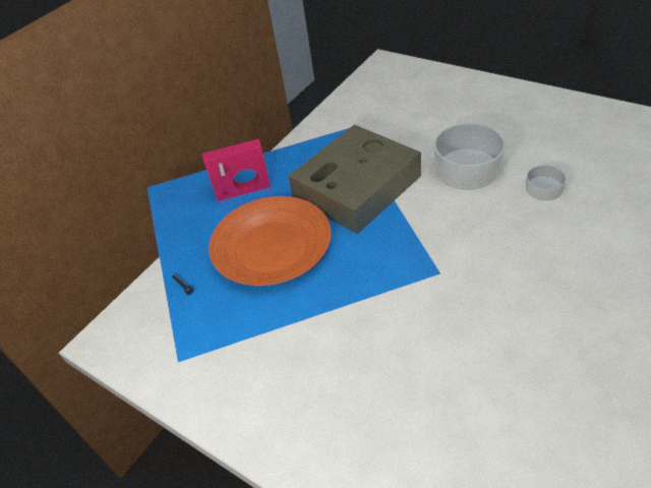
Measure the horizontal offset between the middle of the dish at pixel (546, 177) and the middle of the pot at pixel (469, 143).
About 5.6 inches.
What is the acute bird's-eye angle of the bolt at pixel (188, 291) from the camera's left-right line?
About 48°.
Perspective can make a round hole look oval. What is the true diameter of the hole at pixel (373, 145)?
About 1.6 inches.
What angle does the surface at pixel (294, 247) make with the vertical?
About 90°.
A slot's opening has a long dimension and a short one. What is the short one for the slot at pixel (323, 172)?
About 1.1 inches.
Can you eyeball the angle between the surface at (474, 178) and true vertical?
About 7°.
